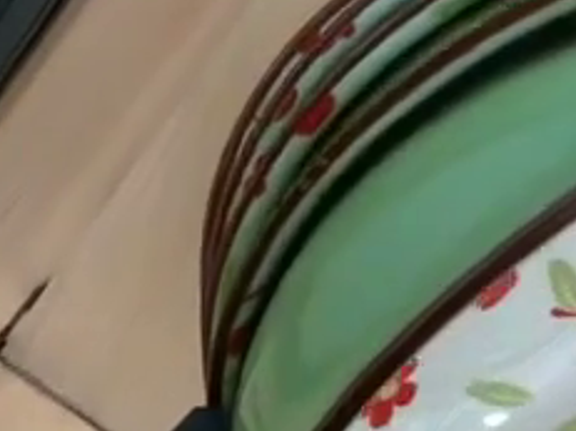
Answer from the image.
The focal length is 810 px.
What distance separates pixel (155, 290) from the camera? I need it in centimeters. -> Depth: 23.6 cm.
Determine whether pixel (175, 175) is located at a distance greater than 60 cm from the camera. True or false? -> False.
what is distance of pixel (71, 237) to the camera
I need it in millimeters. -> Around 231 mm.
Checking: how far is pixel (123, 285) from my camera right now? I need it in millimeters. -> 235 mm or so.
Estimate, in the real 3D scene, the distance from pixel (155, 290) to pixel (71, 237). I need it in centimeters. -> It comes to 2.9 cm.
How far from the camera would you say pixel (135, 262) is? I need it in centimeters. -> 23.4 cm or so.
